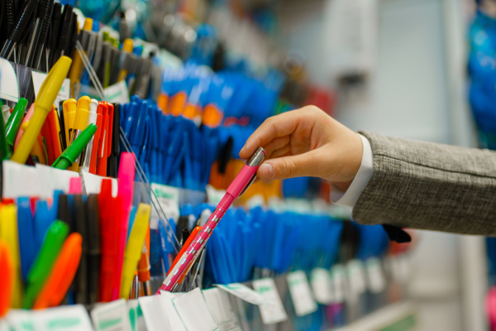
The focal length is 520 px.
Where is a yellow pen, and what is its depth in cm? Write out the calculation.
Position in the image: (42, 107)
Edges: (17, 162), (65, 56)
Apparent size = sqrt((65 - 17)**2 + (162 - 56)**2) = 116 px
True size ~ 8.5 cm
Depth = focal length * true size / apparent size = 520 * 8.5 / 116 = 38.1 cm
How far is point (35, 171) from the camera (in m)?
0.36
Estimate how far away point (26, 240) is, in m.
0.32
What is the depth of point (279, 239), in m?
0.57
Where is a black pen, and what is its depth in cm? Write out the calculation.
Position in the image: (93, 248)
Edges: (93, 194), (93, 303)
Apparent size = 303 - 194 = 109 px
True size ~ 7.1 cm
Depth = focal length * true size / apparent size = 520 * 7.1 / 109 = 33.9 cm
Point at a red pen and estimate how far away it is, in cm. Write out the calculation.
Position in the image: (108, 240)
Edges: (108, 301), (109, 179)
Apparent size = sqrt((109 - 108)**2 + (301 - 179)**2) = 122 px
True size ~ 8.2 cm
Depth = focal length * true size / apparent size = 520 * 8.2 / 122 = 35.0 cm
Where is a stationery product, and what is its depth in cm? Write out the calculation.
Position in the image: (217, 217)
Edges: (164, 290), (263, 149)
Apparent size = sqrt((263 - 164)**2 + (290 - 149)**2) = 172 px
True size ~ 14.6 cm
Depth = focal length * true size / apparent size = 520 * 14.6 / 172 = 44.1 cm
